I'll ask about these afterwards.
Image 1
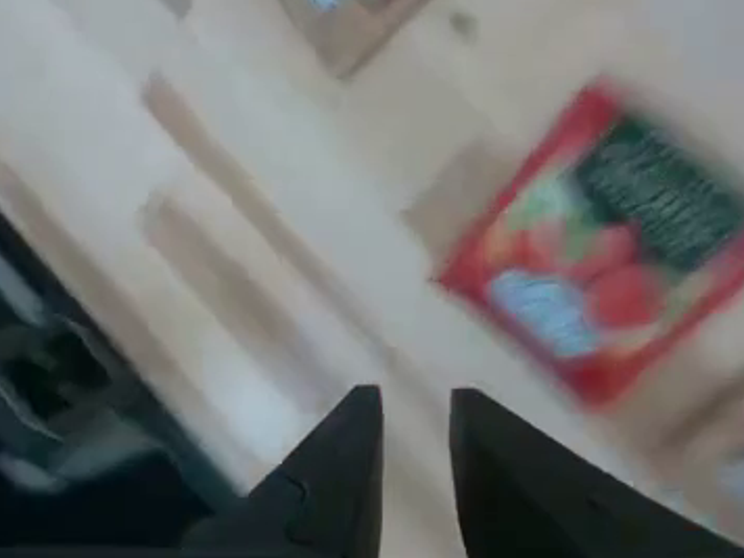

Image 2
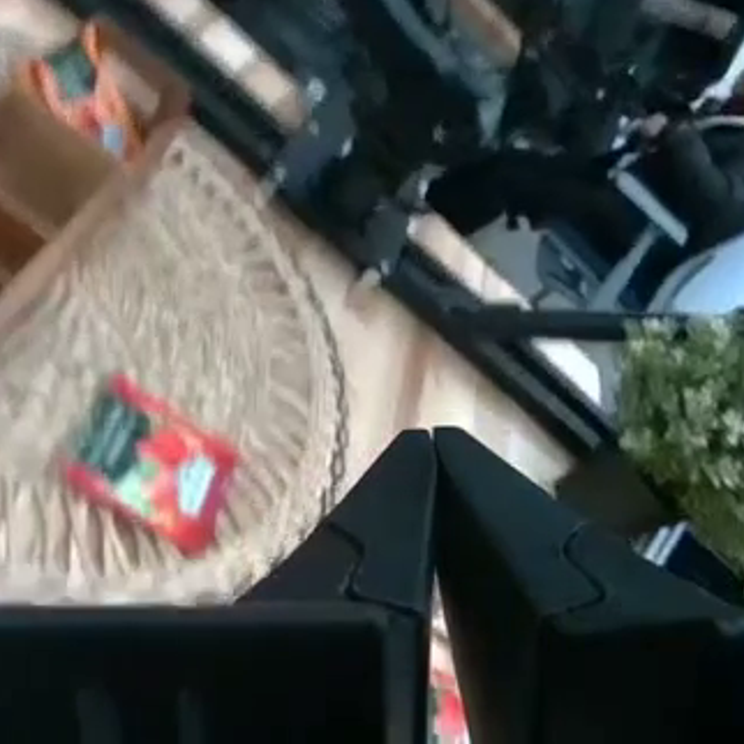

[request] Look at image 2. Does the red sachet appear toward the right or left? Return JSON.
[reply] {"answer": "left"}
